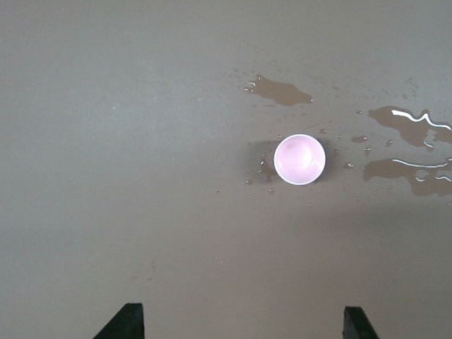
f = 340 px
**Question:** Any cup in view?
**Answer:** yes

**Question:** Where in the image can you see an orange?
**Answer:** No orange in view, so I can't say.

